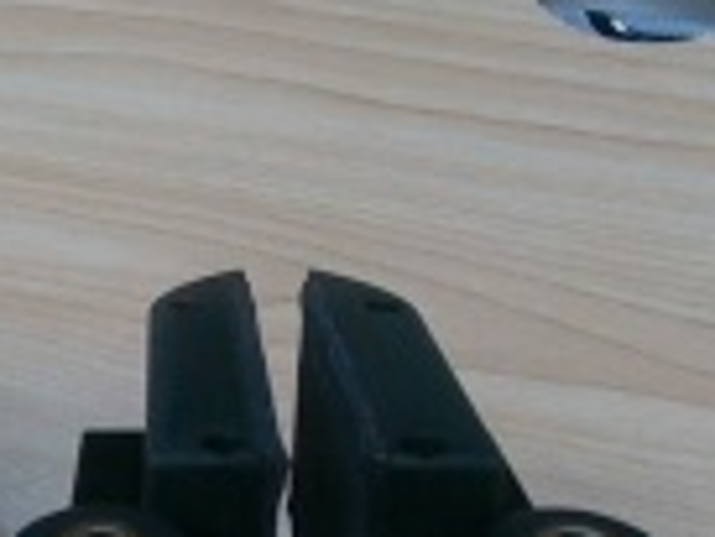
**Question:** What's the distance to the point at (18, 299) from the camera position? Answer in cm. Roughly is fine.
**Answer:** 21cm

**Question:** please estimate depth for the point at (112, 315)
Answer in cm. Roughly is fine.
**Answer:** 20cm

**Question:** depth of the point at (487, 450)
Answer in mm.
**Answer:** 81mm

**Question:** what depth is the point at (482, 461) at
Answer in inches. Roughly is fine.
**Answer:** 3in

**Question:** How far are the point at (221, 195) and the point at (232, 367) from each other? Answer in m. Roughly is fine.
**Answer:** 0.14m

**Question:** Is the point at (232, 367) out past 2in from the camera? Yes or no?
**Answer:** Yes

